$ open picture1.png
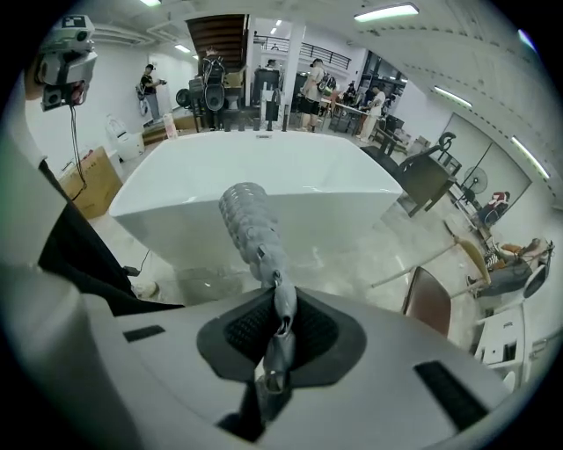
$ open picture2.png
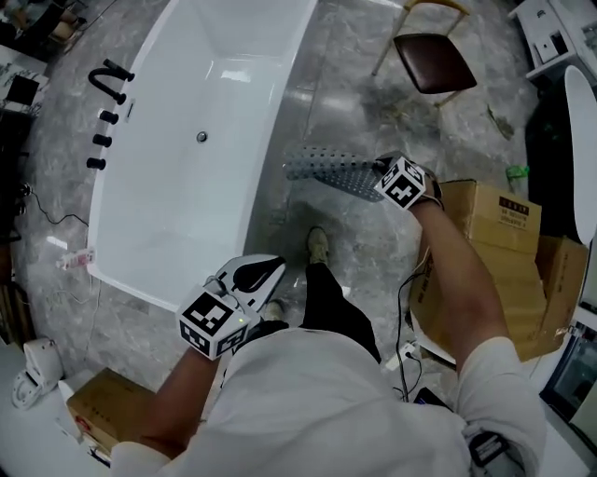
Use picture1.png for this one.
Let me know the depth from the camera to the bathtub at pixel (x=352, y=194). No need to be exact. 509 mm.
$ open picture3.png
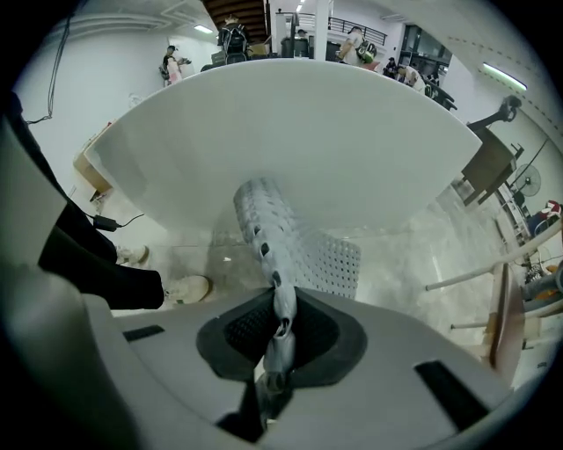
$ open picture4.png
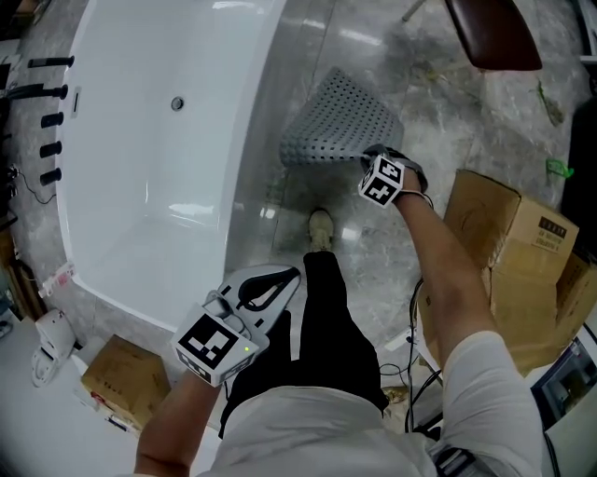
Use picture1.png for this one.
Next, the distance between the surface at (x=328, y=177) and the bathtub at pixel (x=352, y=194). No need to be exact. 705 mm.
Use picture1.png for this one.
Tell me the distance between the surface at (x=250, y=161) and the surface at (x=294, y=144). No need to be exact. 350 mm.
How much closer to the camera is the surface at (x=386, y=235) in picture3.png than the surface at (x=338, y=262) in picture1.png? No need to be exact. 337 mm.
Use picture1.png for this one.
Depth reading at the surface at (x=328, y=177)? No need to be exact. 1137 mm.
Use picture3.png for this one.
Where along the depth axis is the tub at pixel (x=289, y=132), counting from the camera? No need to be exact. 232 mm.
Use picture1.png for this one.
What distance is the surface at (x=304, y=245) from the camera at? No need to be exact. 803 mm.
